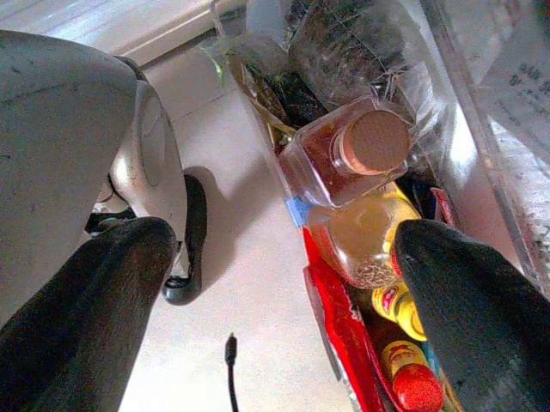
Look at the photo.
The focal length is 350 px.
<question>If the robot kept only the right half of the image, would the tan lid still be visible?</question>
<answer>Yes</answer>
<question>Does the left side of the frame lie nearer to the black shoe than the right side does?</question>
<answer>Yes</answer>
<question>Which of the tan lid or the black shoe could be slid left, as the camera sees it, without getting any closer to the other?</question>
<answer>The black shoe</answer>
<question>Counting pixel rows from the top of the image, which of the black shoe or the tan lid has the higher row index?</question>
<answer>The black shoe</answer>
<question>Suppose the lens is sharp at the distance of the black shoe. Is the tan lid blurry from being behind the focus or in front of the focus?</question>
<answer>In front of the focus</answer>
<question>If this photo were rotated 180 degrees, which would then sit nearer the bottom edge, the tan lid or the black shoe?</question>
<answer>The tan lid</answer>
